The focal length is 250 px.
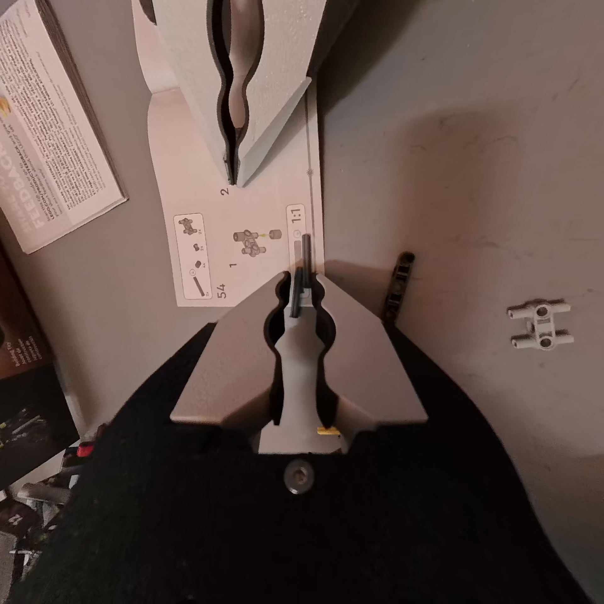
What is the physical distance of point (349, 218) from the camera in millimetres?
145

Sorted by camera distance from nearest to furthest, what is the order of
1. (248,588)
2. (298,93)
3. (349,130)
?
(248,588) → (298,93) → (349,130)

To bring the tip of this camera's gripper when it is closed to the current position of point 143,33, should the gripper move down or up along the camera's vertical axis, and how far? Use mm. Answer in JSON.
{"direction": "up", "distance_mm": 140}

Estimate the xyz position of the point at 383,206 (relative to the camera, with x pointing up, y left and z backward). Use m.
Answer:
(0.053, -0.045, -0.140)

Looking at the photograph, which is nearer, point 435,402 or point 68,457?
point 435,402

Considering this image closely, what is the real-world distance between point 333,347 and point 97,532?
67 mm

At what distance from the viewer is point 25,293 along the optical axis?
0.669 feet

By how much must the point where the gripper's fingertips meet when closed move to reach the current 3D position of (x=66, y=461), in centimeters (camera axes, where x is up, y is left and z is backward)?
(-13.9, 18.3, -4.4)

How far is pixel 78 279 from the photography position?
7.54 inches

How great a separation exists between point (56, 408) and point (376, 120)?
0.993 feet

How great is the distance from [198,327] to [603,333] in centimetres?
22.9

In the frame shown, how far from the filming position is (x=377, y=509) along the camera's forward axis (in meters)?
0.046

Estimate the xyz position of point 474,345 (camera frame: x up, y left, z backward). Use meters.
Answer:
(-0.024, -0.096, -0.141)

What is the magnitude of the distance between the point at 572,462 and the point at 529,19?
0.728ft

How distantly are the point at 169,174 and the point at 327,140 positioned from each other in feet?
0.335

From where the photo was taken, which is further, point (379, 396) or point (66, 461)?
point (66, 461)

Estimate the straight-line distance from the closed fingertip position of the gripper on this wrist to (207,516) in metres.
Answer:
0.121

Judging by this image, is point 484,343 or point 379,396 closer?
point 379,396

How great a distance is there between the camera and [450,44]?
0.123m

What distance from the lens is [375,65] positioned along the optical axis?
131 millimetres

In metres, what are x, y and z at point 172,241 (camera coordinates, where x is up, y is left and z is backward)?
(0.040, 0.087, -0.170)

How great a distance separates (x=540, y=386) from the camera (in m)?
0.137

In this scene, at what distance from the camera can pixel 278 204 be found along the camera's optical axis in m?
0.151

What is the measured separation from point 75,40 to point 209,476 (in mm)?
264

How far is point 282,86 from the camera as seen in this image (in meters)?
0.103

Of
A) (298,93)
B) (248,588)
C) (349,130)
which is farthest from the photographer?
(349,130)

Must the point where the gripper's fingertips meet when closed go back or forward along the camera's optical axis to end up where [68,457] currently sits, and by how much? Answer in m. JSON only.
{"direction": "forward", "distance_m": 0.045}
